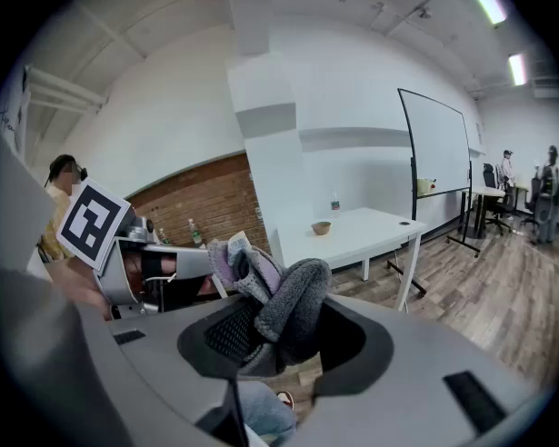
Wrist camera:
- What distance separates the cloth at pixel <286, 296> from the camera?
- It's roughly 0.080 m from the lens.
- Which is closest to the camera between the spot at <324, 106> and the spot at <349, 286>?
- Going with the spot at <324, 106>.
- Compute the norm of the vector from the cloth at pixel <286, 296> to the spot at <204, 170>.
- I get 1.347 m.
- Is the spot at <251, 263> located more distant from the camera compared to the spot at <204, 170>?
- no
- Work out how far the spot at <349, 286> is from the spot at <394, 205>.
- Roughly 1.041 m in a straight line.
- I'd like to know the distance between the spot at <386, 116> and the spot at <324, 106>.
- Around 0.708 m, point to point.
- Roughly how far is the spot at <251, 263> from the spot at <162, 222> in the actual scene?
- Somewhere around 1.605 m.
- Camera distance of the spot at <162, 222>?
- Depth: 1.173 m.
